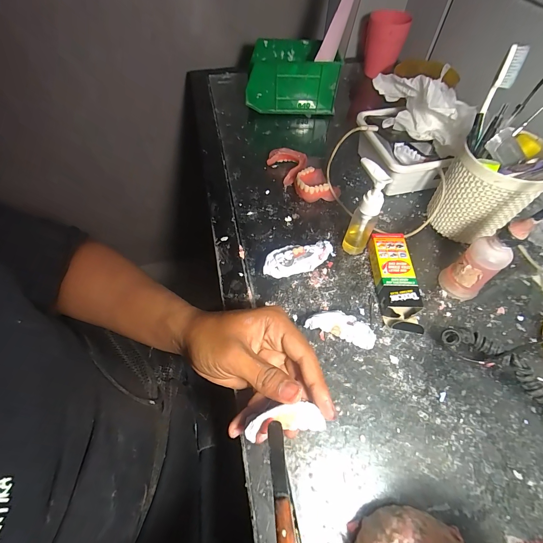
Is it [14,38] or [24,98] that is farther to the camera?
[24,98]

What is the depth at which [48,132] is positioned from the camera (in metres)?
0.696

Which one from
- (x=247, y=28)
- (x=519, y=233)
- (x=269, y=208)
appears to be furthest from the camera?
(x=247, y=28)

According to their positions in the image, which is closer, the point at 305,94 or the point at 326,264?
the point at 326,264

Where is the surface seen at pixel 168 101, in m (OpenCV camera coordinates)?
(-0.259, -0.426, 0.715)

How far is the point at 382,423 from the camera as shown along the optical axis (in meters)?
0.264

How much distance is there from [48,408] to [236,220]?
284 mm

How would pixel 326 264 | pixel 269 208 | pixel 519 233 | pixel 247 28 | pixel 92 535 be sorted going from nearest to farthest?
pixel 92 535, pixel 519 233, pixel 326 264, pixel 269 208, pixel 247 28

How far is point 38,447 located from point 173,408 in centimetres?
15.1

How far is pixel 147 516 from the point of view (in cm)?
27.5

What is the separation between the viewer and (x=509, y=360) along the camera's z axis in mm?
281

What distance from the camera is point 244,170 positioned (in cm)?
45.5

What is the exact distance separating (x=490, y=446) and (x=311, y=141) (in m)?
0.514

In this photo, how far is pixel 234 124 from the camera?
518 mm

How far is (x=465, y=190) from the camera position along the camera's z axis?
0.324 metres

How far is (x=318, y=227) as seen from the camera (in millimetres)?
392

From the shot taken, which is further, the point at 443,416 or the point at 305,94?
the point at 305,94

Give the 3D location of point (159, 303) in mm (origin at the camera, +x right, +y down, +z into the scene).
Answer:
(-116, 33, 296)

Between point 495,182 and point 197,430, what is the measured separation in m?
0.449

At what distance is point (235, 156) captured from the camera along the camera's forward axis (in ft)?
1.550

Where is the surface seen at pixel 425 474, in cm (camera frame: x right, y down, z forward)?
(13.3, 17.4, 24.5)

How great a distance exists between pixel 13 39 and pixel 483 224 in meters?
0.887

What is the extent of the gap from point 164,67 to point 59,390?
2.350 ft
